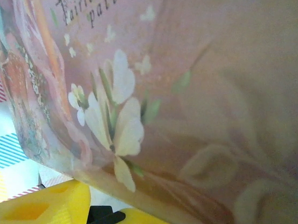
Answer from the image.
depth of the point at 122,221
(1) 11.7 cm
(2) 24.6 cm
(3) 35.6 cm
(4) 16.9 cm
(1)

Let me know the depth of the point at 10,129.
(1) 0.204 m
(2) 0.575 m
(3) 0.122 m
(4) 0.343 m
(2)

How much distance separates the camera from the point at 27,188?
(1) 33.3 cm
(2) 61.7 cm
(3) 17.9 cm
(2)

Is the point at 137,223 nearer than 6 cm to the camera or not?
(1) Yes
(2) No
(2)

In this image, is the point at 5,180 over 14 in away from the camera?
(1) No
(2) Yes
(2)

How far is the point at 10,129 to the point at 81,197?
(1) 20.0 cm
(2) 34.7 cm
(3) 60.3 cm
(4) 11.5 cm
(3)

